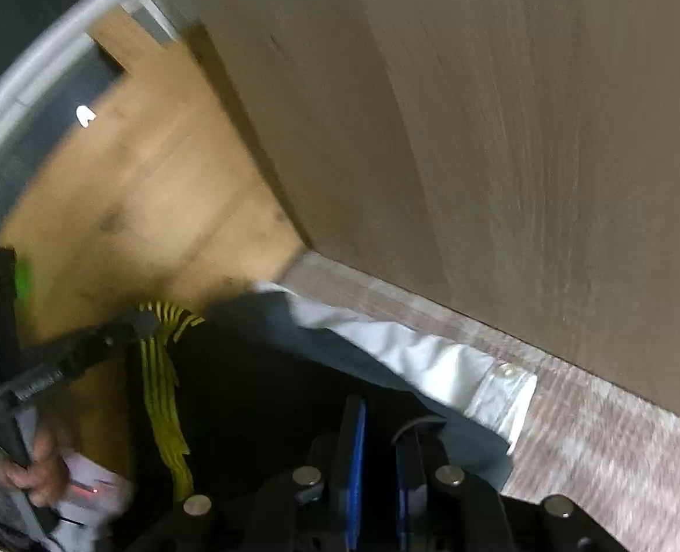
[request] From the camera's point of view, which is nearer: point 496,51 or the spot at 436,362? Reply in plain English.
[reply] Of point 496,51 and the spot at 436,362, the lower depth value goes to point 496,51.
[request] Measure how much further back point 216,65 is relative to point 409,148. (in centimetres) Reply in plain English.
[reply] In this image, point 216,65 is behind point 409,148 by roughly 10.8 cm.
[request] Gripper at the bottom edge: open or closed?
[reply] Slightly open
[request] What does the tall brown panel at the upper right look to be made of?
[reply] Wood or wood-look laminate
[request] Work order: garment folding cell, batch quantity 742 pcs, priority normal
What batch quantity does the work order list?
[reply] The work order lists a batch quantity of 742 pcs.
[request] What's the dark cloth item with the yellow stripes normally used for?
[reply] Wearing, as clothing
